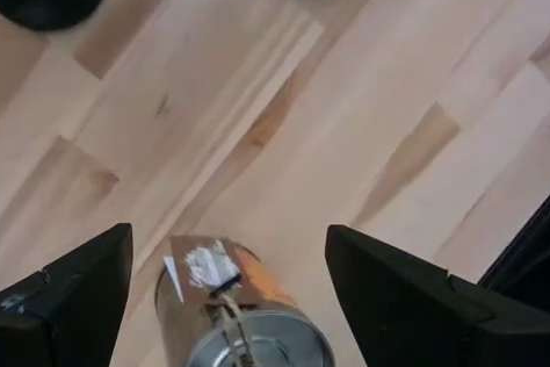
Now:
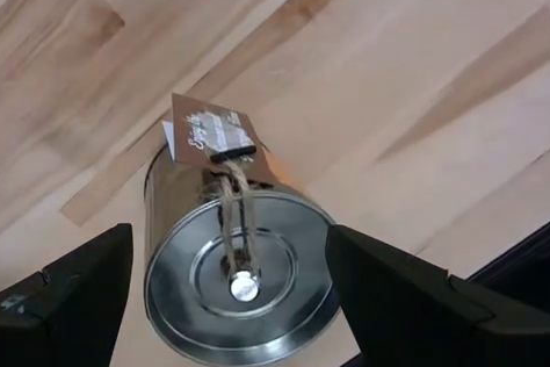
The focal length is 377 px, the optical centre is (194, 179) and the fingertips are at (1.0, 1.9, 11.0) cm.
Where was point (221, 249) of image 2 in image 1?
[229, 359]
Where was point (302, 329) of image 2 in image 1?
out of view
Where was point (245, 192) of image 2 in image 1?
[239, 316]
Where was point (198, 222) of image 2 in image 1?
[210, 345]
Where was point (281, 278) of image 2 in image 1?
out of view
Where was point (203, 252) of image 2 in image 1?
[217, 364]
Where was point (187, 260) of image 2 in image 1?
out of view
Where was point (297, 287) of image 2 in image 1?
out of view
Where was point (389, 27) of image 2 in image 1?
[325, 139]
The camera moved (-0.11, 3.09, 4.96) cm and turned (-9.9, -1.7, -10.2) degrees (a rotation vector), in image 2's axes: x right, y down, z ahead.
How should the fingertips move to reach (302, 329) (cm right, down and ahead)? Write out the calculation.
In image 1: out of view, so can't triangulate
Estimated depth ~ 15.5 cm
Right of the camera = (x - centre x) * depth / focal length = (302 - 194) * 15.5 / 377 = 4.4 cm
Down from the camera = (y - centre y) * depth / focal length = (329 - 179) * 15.5 / 377 = 6.2 cm
From the fingertips = (right, down, depth) - fingertips = (4.4, 6.2, 15.5) - (1.0, 1.9, 11.0) = (3.4, 4.3, 4.5) cm
Would the fingertips close on that exact spot? no
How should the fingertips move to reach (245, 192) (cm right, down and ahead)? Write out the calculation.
In image 1: (239, 316)
Lens distortion: small
Without the rotation = (239, 316) rotated by (9.9, 1.7, 10.2) degrees = (230, 253)
Parallax in y = 253 - 192 = 61 px
Pixels from centre = 253 - 179 = 74 px
Depth = (focal length * move down - pixels from centre * move ahead) / parallax = (377 * 3.09 - 74 * 4.96) / 61 = (1164.93 - 367.04) / 61 = 797.89 / 61 = 13.1 cm
Right of the camera = (x - centre x) * depth / focal length = (245 - 194) * 13.1 / 377 = 1.8 cm
Down from the camera = (y - centre y) * depth / focal length = (192 - 179) * 13.1 / 377 = 0.5 cm
From the fingertips = (right, down, depth) - fingertips = (1.8, 0.5, 13.1) - (1.0, 1.9, 11.0) = (0.8, -1.4, 2.1) cm
Would the fingertips close on that exact spot? no
